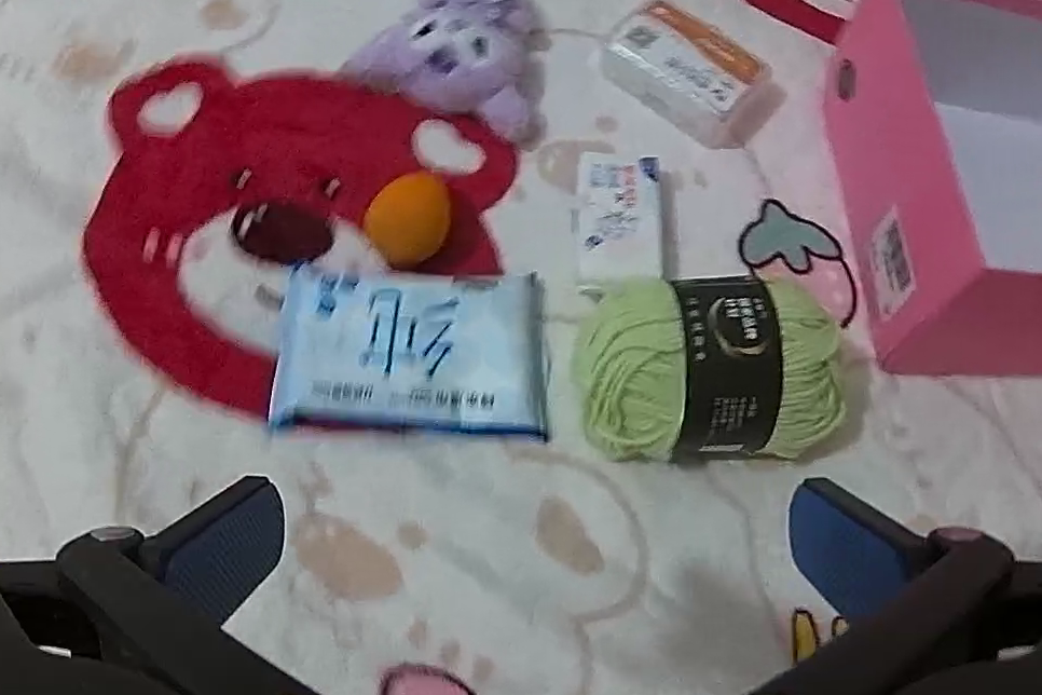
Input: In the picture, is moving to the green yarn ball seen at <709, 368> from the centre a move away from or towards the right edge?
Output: Towards
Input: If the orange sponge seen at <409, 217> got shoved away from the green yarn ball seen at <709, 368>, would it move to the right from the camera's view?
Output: No
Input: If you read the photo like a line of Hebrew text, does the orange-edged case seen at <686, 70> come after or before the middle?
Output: Before
